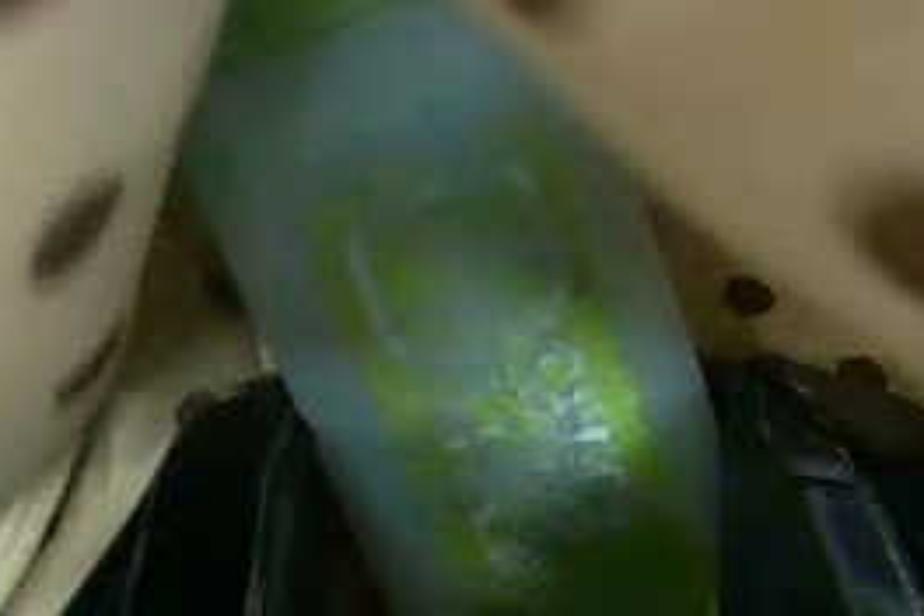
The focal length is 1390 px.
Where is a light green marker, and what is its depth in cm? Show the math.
Location: (477, 386)
Edge pixels: (329, 477), (678, 307)
Size in the image = √((678 − 329)² + (477 − 307)²) = 388 px
Actual size ≈ 2.4 cm
Distance from the camera = focal length × actual size / size in the image = 1390 × 2.4 / 388 = 8.6 cm
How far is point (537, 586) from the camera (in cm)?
8.8
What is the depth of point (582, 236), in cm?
8.4
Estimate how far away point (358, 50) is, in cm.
8.1
